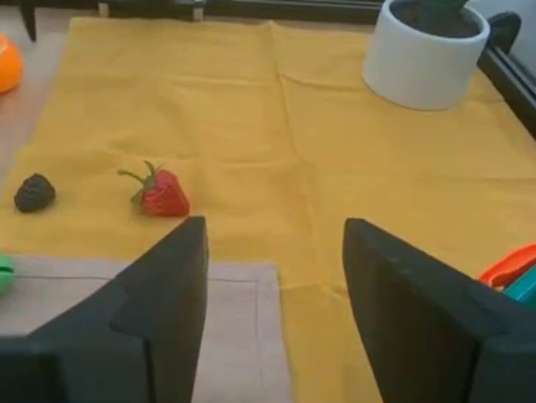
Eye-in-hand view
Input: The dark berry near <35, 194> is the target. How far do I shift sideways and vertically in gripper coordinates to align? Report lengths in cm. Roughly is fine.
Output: Left by 14 centimeters / down by 7 centimeters
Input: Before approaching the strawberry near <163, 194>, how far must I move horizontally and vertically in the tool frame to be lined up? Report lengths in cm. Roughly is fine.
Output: Left by 5 centimeters / down by 7 centimeters
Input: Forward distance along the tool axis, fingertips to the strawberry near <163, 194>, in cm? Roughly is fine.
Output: Approximately 20 centimeters
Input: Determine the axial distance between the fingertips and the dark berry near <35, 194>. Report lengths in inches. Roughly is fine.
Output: Approximately 8 inches
